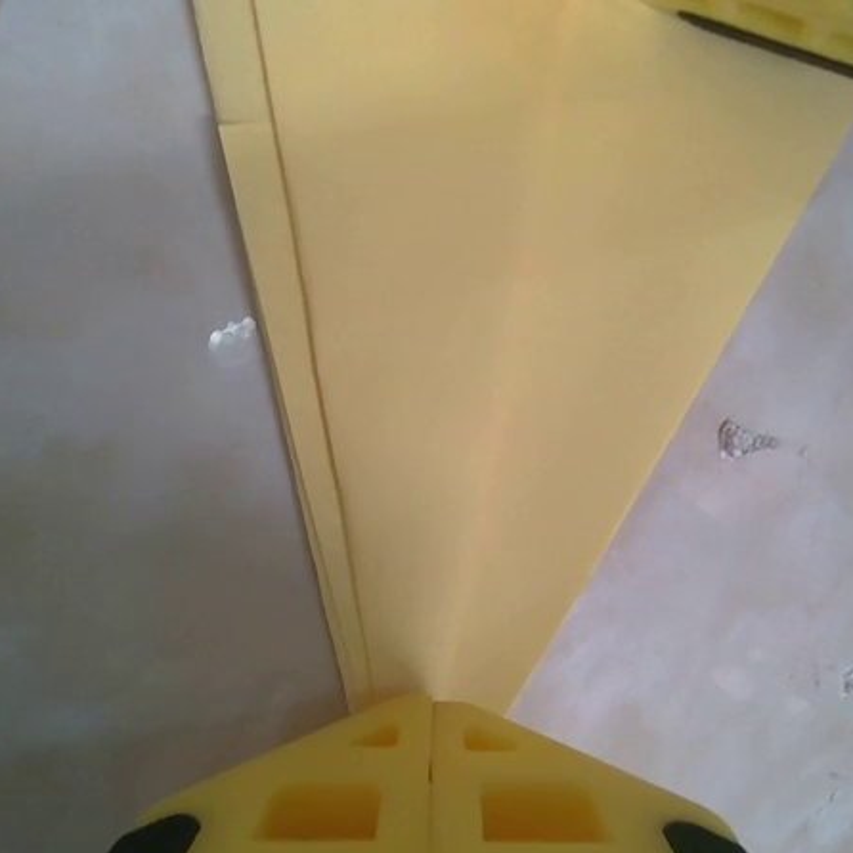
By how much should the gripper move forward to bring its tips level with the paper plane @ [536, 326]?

2.4 cm

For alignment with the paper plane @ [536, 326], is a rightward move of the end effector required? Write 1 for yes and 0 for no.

1

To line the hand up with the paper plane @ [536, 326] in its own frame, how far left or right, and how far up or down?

right by 1.3 cm and up by 4.6 cm

